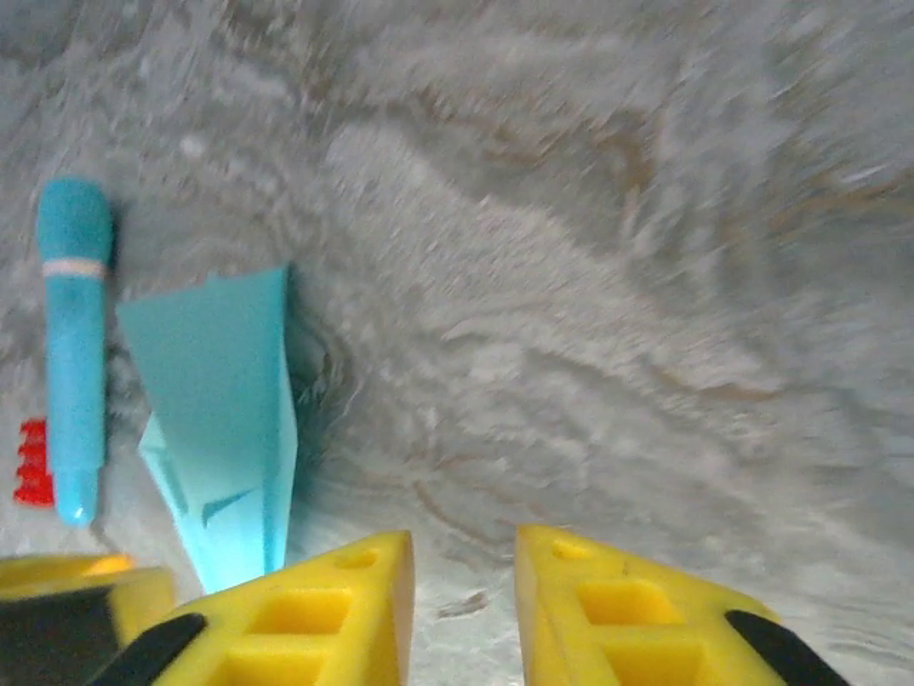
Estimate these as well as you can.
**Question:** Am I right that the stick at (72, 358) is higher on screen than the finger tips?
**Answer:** Yes.

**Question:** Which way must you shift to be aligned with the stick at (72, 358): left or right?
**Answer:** Left.

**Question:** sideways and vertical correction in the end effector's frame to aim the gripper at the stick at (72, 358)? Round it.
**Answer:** Left 26 centimetres, down 9 centimetres.

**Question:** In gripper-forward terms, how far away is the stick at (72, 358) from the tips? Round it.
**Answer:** Around 26 centimetres.

